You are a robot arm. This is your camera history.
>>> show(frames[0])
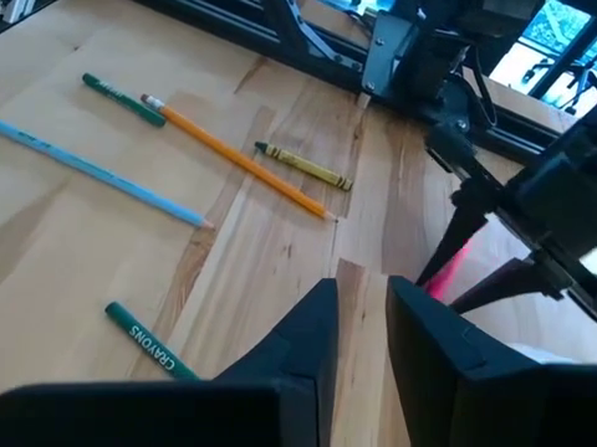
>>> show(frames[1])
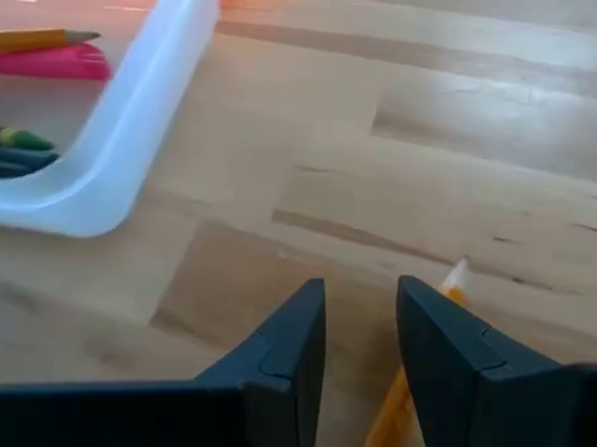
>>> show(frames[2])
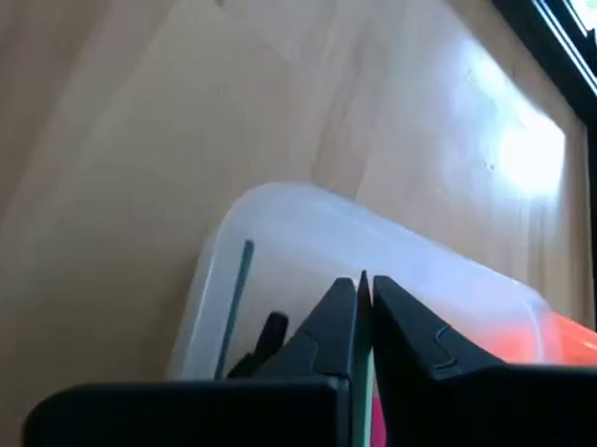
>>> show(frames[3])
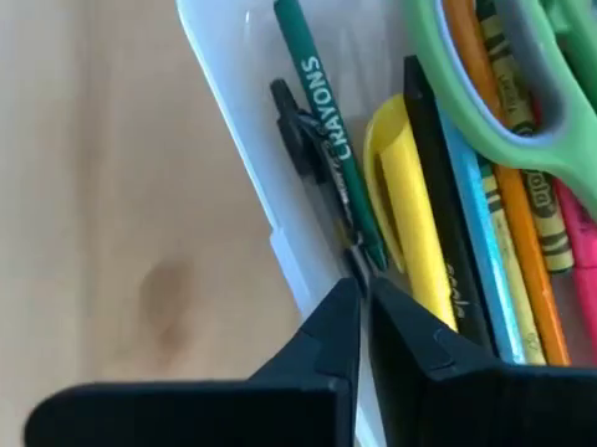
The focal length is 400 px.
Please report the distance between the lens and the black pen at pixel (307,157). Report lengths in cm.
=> ~12.3 cm
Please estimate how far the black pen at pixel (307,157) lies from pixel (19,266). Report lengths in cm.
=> ~10.9 cm
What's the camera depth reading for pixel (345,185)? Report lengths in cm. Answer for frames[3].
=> ~12.1 cm
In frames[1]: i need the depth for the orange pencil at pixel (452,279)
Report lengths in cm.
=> ~11.7 cm
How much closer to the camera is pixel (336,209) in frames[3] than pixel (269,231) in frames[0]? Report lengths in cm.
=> 16.8 cm
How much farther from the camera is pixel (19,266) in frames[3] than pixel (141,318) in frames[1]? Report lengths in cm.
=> 2.6 cm
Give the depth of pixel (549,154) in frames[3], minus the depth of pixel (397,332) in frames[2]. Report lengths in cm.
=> 2.5 cm
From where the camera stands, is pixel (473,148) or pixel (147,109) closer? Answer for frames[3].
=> Pixel (473,148)
